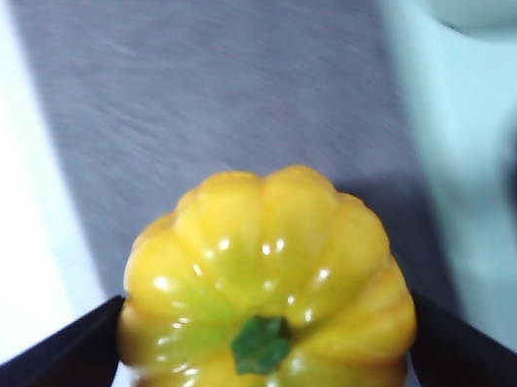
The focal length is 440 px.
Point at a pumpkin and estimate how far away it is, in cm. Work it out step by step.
Location: (267, 303)
Edge pixels: (125, 302), (412, 302)
Apparent size = 412 - 125 = 287 px
Actual size: about 6.5 cm
Distance = focal length * actual size / apparent size = 440 * 6.5 / 287 = 10.0 cm
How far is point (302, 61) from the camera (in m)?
0.199
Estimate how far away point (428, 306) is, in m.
0.110
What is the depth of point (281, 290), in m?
0.092
